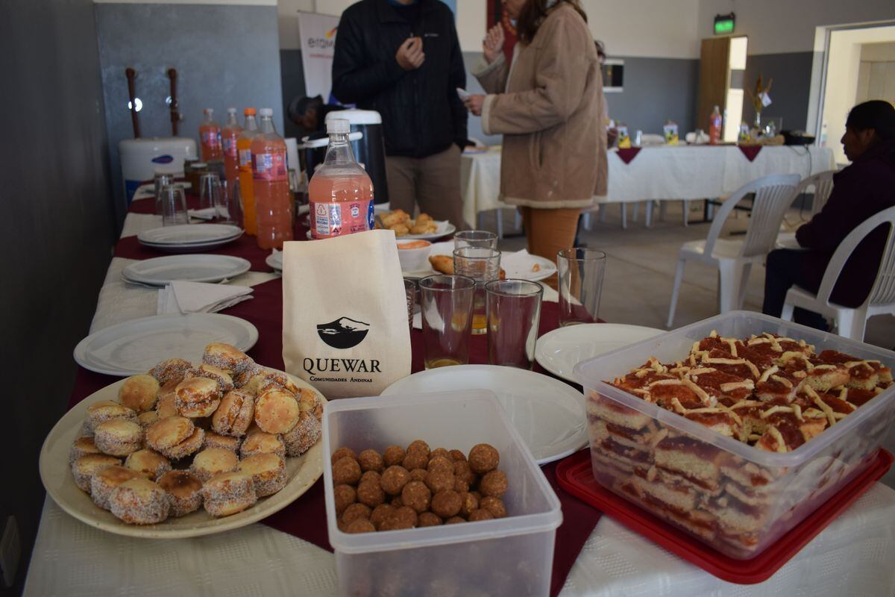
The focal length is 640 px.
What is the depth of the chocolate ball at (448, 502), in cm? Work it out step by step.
Opposite edges: (431, 503), (463, 503)
True span: about 2.9 cm
Span in the image = 463 - 431 = 32 px
Distance from the camera = focal length * true span / span in the image = 640 * 2.9 / 32 = 58.0 cm
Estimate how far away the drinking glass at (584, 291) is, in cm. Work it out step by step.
Opposite edges: (581, 247), (581, 323)
True span: about 14.1 cm
Span in the image = 323 - 247 = 76 px
Distance from the camera = focal length * true span / span in the image = 640 * 14.1 / 76 = 118.7 cm
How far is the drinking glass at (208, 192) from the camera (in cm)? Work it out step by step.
Opposite edges: (210, 172), (210, 208)
True span: about 14.0 cm
Span in the image = 208 - 172 = 36 px
Distance from the camera = focal length * true span / span in the image = 640 * 14.0 / 36 = 248.9 cm
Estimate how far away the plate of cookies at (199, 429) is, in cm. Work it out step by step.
Opposite edges: (46, 493), (321, 394)
True span: about 31.5 cm
Span in the image = sqrt((321 - 46)^2 + (493 - 394)^2) = 292 px
Distance from the camera = focal length * true span / span in the image = 640 * 31.5 / 292 = 69.0 cm
